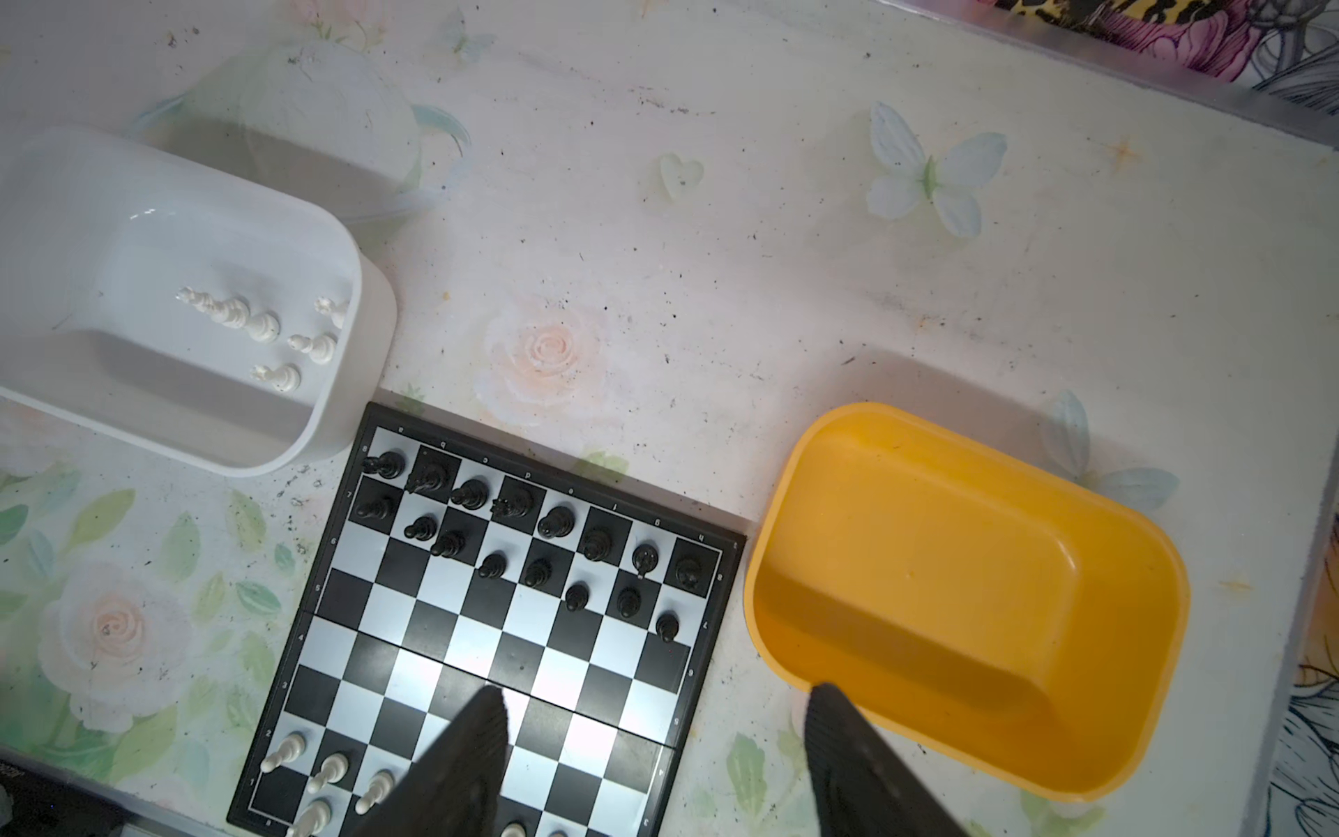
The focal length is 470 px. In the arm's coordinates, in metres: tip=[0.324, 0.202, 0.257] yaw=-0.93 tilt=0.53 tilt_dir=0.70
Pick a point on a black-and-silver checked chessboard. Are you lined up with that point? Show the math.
Black-and-silver checked chessboard: pixel (406, 629)
Spot straight below the gripper: (662, 541)
Error right in the picture ≈ -0.176 m
Error up in the picture ≈ -0.056 m
Picture right, in the arm's axes = (cos(yaw), sin(yaw)) = (cos(-0.93), sin(-0.93)) = (0.598, -0.802)
Picture up, in the arm's axes = (-sin(yaw), cos(yaw)) = (0.802, 0.598)
Move = error right × picture right + error up × picture up = -0.176 × (0.598, -0.802) + (-0.056) × (0.802, 0.598) = (-0.150, 0.108) m
Goal = tip + move = (0.324, 0.202) + (-0.150, 0.108) = (0.174, 0.310) m
Distance to move = √((-0.150)² + 0.108²) = 0.185 m
Lined up (within 0.02 m)? 0.185 ≥ 0.02, so no
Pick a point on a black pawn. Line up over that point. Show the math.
Black pawn: pixel (555, 524)
Spot straight below the gripper: (662, 541)
Error right in the picture ≈ -0.072 m
Error up in the picture ≈ 0.012 m
Picture right, in the arm's axes = (cos(yaw), sin(yaw)) = (cos(-0.93), sin(-0.93)) = (0.598, -0.802)
Picture up, in the arm's axes = (-sin(yaw), cos(yaw)) = (0.802, 0.598)
Move = error right × picture right + error up × picture up = -0.072 × (0.598, -0.802) + 0.012 × (0.802, 0.598) = (-0.033, 0.065) m
Goal = tip + move = (0.324, 0.202) + (-0.033, 0.065) = (0.291, 0.267) m
Distance to move = √((-0.033)² + 0.065²) = 0.073 m
Lined up to begin with (within 0.02 m)? 0.073 ≥ 0.02, so no
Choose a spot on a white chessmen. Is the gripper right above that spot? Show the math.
White chessmen: pixel (290, 748)
Spot straight below the gripper: (662, 541)
Error right in the picture ≈ -0.251 m
Error up in the picture ≈ -0.127 m
Picture right, in the arm's axes = (cos(yaw), sin(yaw)) = (cos(-0.93), sin(-0.93)) = (0.598, -0.802)
Picture up, in the arm's axes = (-sin(yaw), cos(yaw)) = (0.802, 0.598)
Move = error right × picture right + error up × picture up = -0.251 × (0.598, -0.802) + (-0.127) × (0.802, 0.598) = (-0.252, 0.125) m
Goal = tip + move = (0.324, 0.202) + (-0.252, 0.125) = (0.072, 0.327) m
Distance to move = √((-0.252)² + 0.125²) = 0.281 m
Lined up (within 0.02 m)? 0.281 ≥ 0.02, so no
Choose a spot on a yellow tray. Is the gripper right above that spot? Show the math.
Yellow tray: pixel (950, 585)
Spot straight below the gripper: (662, 541)
Error right in the picture ≈ 0.206 m
Error up in the picture ≈ -0.030 m
Picture right, in the arm's axes = (cos(yaw), sin(yaw)) = (cos(-0.93), sin(-0.93)) = (0.598, -0.802)
Picture up, in the arm's axes = (-sin(yaw), cos(yaw)) = (0.802, 0.598)
Move = error right × picture right + error up × picture up = 0.206 × (0.598, -0.802) + (-0.030) × (0.802, 0.598) = (0.099, -0.183) m
Goal = tip + move = (0.324, 0.202) + (0.099, -0.183) = (0.423, 0.019) m
Distance to move = √(0.099² + (-0.183)²) = 0.208 m
Lined up (within 0.02 m)? 0.208 ≥ 0.02, so no
